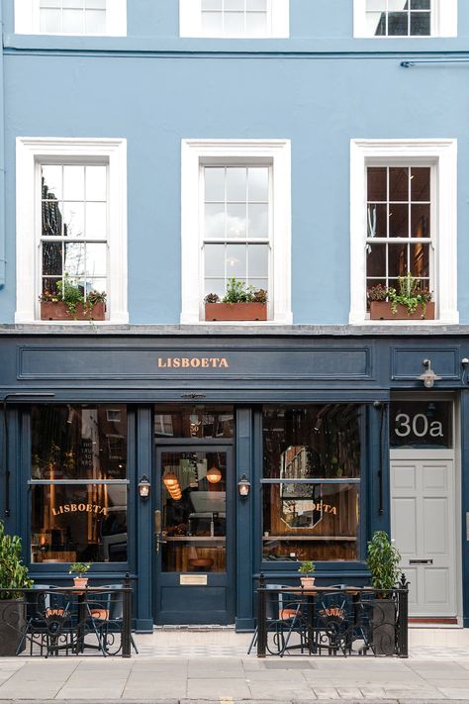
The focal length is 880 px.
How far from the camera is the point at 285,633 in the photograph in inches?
437

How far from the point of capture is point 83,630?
34.8 ft

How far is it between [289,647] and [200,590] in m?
2.01

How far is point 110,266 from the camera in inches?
491

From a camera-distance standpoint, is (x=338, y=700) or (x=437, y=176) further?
(x=437, y=176)

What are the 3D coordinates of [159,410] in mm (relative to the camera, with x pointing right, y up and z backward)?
(-1060, -828, -12422)

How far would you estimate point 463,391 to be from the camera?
12398mm

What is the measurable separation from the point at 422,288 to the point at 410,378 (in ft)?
4.58

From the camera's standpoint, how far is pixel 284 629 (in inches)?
430

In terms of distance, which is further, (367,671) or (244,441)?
(244,441)

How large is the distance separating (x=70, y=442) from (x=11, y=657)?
3.06 metres

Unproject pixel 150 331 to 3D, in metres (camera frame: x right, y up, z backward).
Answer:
(-1.16, 0.29, -12.14)

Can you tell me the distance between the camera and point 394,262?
1277 cm

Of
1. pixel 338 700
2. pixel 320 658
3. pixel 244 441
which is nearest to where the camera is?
pixel 338 700

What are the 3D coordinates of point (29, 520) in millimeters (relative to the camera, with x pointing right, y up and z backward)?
(-2845, -2331, -12133)

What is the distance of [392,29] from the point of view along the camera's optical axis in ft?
41.8

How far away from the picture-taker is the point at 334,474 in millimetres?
12422

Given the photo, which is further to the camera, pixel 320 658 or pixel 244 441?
pixel 244 441

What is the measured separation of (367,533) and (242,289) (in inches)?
152

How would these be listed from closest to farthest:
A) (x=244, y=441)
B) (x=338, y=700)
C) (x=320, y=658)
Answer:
(x=338, y=700) < (x=320, y=658) < (x=244, y=441)

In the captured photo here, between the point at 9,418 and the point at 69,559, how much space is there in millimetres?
2143

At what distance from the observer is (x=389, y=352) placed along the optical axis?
12.3 metres

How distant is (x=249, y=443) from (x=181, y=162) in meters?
4.07
